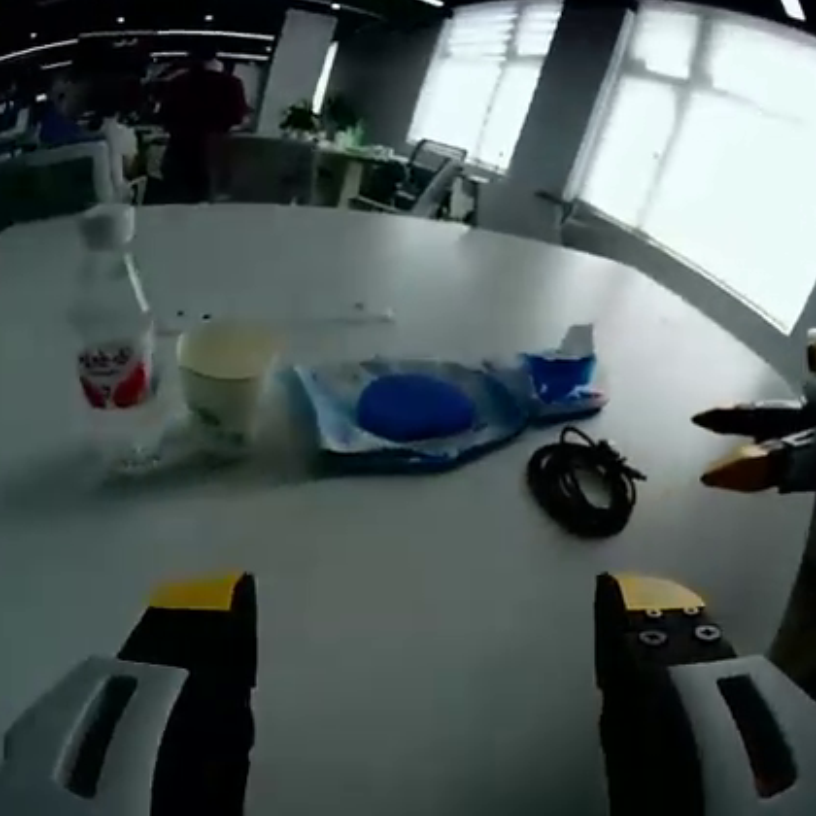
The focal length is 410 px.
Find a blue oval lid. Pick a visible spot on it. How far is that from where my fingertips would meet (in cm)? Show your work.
Where the fingertips would meet: pixel (441, 540), depth ≈ 12.4 cm
Blue oval lid: pixel (412, 410), depth ≈ 36.3 cm
Ahead = object depth − fingertip depth = 36.3 − 12.4 = 23.9 cm
Right of the fingertips ≈ -3.0 cm
Down from the fingertips ≈ -2.5 cm
Distance = √(ahead² + right² + down²) = √(23.9² + (-3.0)² + (-2.5)²) = 24.2 cm
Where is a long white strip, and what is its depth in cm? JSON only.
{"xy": [278, 313], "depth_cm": 44.9}
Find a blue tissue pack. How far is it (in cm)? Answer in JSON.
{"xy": [562, 372], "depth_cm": 44.9}
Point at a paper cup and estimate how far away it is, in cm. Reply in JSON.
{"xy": [224, 379], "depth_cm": 24.0}
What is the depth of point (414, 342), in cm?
46.5
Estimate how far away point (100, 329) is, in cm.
17.6
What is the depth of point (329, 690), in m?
0.170
